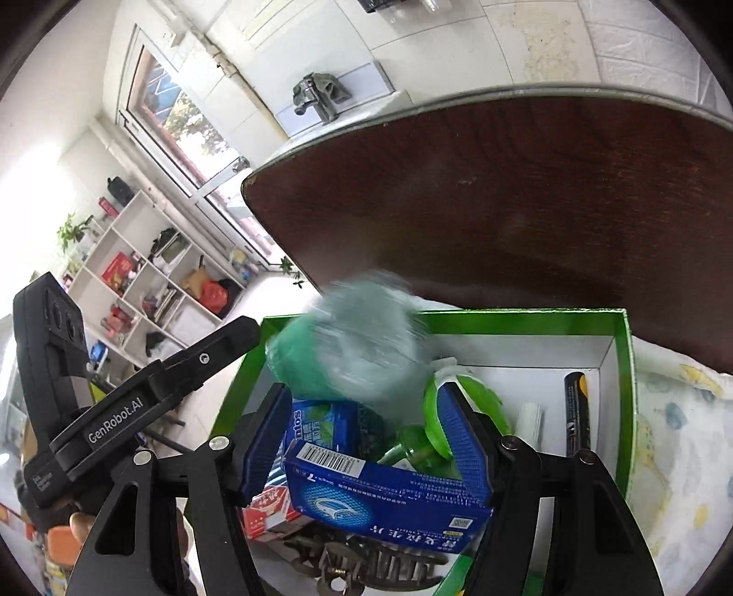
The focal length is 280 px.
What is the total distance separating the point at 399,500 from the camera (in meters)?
0.11

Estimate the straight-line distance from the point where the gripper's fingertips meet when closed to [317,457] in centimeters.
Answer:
4.6

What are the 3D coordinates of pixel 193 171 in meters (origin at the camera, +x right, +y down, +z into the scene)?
(-1.142, -0.943, 1.447)

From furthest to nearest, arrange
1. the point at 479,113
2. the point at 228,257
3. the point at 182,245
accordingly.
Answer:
the point at 228,257 > the point at 182,245 > the point at 479,113

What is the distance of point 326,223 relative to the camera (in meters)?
0.21

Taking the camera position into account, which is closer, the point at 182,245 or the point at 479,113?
the point at 479,113

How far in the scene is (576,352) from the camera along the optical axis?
0.14 meters

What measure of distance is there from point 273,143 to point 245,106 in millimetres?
177

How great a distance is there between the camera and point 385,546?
0.12 metres

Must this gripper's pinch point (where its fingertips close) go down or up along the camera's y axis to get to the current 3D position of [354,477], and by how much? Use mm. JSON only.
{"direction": "down", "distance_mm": 44}

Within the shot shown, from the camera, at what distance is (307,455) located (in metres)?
0.13

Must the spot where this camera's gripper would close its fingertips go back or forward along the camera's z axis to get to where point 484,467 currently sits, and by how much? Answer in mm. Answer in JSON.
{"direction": "back", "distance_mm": 63}

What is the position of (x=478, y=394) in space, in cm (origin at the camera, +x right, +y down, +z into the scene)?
(6.2, 4.5, 14.2)

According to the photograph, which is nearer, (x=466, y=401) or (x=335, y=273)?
(x=466, y=401)

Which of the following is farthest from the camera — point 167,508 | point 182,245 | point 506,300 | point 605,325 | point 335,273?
point 182,245

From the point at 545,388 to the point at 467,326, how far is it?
0.07 m

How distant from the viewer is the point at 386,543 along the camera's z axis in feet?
0.41

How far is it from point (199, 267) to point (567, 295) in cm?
214.8

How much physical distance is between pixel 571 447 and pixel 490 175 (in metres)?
0.15

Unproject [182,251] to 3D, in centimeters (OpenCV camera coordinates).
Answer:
(-129.5, -43.9, 165.6)

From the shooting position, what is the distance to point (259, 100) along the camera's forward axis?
0.67 m

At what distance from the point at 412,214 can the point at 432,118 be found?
6.3 centimetres

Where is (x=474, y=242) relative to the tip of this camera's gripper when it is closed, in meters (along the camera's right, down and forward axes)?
(0.060, -0.076, 0.017)

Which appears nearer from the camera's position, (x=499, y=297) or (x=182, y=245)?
(x=499, y=297)

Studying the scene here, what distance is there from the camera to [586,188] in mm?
81

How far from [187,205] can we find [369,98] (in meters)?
1.65

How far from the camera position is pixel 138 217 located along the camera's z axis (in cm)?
135.4
